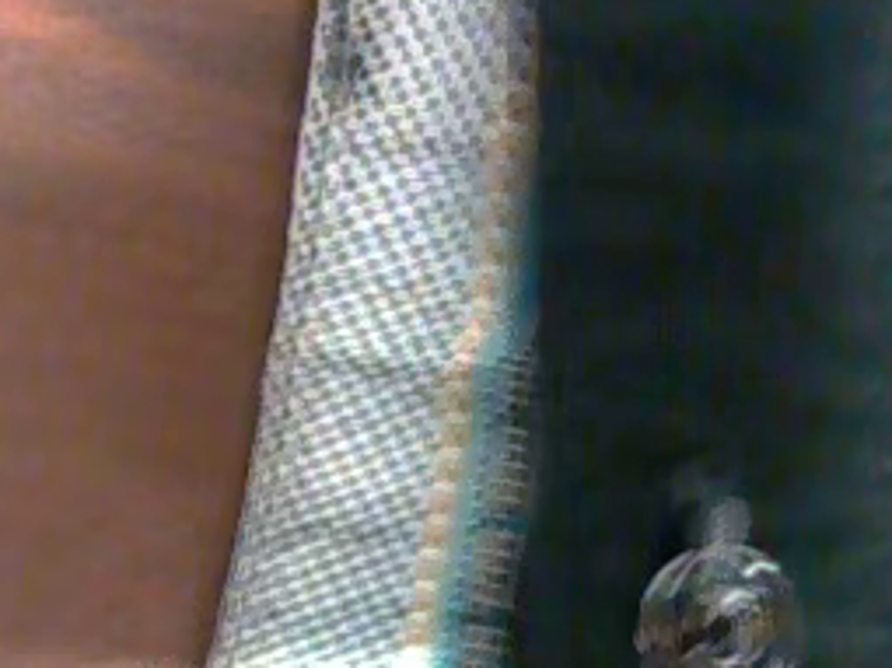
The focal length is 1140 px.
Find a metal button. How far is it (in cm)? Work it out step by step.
Position in the image: (722, 624)
Opposite edges: (640, 659), (785, 574)
Size in pixels = √((785 - 640)² + (659 - 574)²) = 168 px
Physical size ≈ 1.8 cm
Depth = focal length × physical size / size in pixels = 1140 × 1.8 / 168 = 12.2 cm
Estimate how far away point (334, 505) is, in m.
0.110
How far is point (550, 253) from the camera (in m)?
0.111
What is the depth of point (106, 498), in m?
0.108
